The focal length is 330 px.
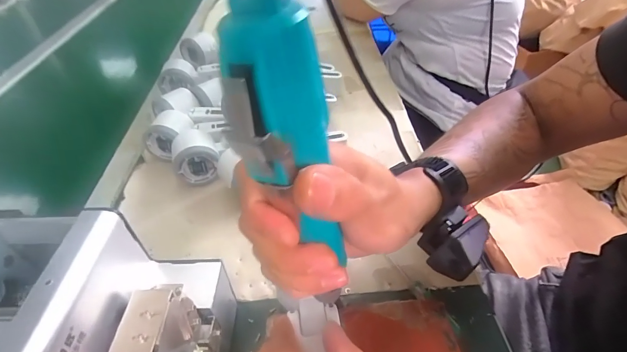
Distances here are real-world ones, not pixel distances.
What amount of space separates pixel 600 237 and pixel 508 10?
3.177 ft

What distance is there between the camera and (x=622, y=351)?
11.59 inches

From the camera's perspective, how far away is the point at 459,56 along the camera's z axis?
65.9 centimetres

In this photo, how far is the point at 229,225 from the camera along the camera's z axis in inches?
15.26

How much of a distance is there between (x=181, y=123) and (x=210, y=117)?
41 mm

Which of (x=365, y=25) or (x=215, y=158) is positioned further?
(x=365, y=25)

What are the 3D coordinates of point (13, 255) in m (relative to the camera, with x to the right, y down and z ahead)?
(-0.211, 0.056, 0.235)

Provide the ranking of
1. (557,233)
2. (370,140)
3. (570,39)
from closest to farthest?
(370,140)
(557,233)
(570,39)

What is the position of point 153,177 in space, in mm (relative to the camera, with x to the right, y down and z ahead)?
(-216, 2, 451)

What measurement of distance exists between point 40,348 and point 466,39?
72.6cm

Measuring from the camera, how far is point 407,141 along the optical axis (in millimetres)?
488

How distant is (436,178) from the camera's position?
0.250 m

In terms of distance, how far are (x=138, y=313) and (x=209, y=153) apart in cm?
23.1

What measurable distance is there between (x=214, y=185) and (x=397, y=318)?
0.275m

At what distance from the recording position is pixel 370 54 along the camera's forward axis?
2.187 ft

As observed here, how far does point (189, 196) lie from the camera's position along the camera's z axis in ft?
1.382

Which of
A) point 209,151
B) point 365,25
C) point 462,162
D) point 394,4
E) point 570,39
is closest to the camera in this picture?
point 462,162

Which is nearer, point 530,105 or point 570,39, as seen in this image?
point 530,105

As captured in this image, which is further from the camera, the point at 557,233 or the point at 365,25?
the point at 557,233

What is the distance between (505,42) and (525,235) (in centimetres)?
82.4

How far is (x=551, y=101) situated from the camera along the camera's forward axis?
314 mm

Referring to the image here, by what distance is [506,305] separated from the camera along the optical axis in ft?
1.443

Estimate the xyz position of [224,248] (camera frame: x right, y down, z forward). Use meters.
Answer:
(-0.098, 0.080, 0.367)
